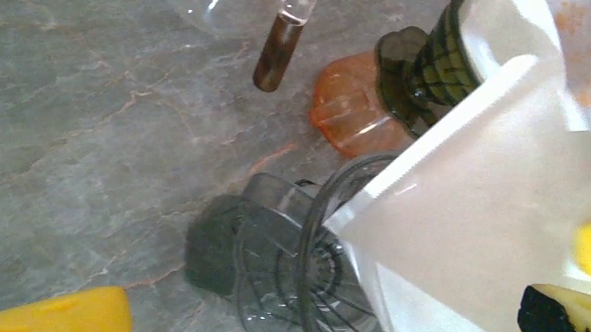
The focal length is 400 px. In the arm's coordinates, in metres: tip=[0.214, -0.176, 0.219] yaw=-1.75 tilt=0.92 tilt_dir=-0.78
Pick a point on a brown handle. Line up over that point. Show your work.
Brown handle: pixel (277, 52)
Spot straight below the gripper: (136, 280)
Gap right in the image ≈ 0.064 m
Gap up in the image ≈ 0.156 m
Image right, in the arm's axes = (cos(yaw), sin(yaw)) = (cos(-1.75), sin(-1.75)) = (-0.178, -0.984)
Image up, in the arm's axes = (-sin(yaw), cos(yaw)) = (0.984, -0.178)
Move = gap right × image right + gap up × image up = 0.064 × (-0.178, -0.984) + 0.156 × (0.984, -0.178) = (0.142, -0.091) m
Goal = tip + move = (0.214, -0.176) + (0.142, -0.091) = (0.356, -0.267) m
Length of the move = √(0.142² + (-0.091)²) = 0.169 m
Already lined up (within 0.02 m)? 0.169 ≥ 0.02, so no
